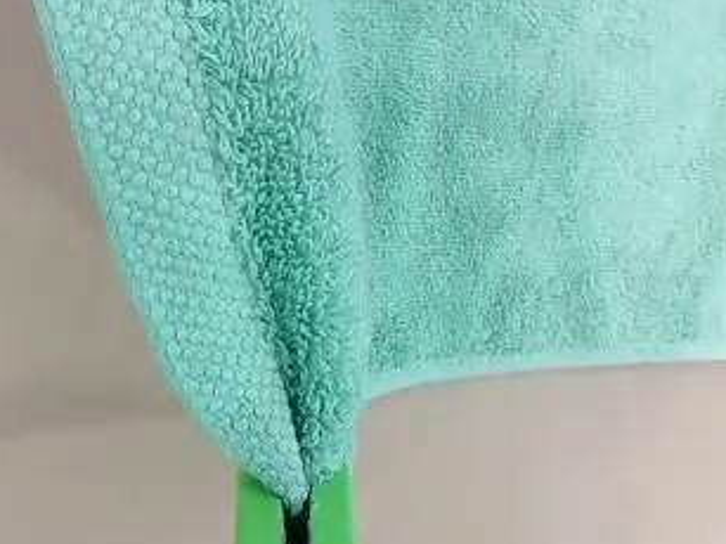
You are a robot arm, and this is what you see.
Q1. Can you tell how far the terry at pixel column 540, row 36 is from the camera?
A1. 25.2 cm

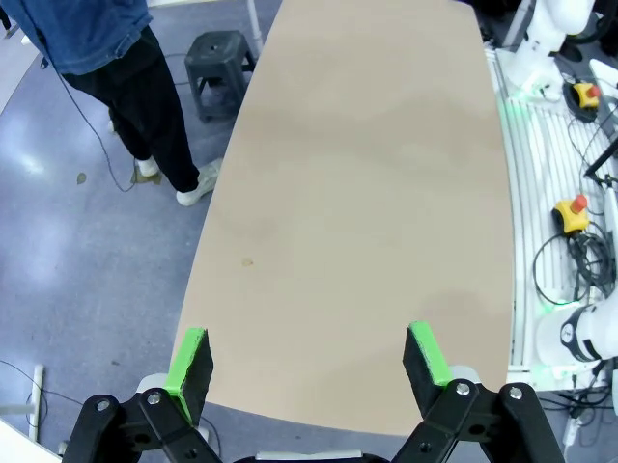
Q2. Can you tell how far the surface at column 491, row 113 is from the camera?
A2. 71.5 cm

